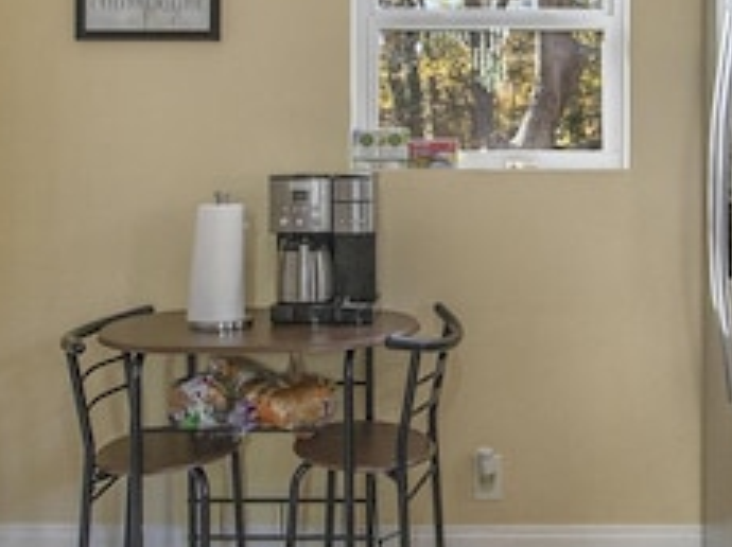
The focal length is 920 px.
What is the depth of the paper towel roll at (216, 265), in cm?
234.2
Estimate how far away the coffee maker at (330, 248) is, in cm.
239.6
